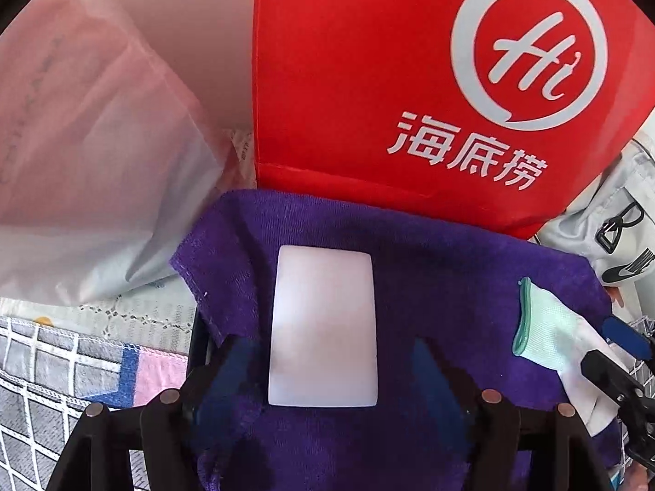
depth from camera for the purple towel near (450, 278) about 18.7 centimeters
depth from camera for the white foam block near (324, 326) about 13.0 centimeters
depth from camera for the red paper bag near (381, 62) about 8.8 centimeters
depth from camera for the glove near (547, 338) about 17.2 centimeters
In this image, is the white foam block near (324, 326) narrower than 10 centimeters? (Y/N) Y
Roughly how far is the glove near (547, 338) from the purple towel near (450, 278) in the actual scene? about 10.3 centimeters
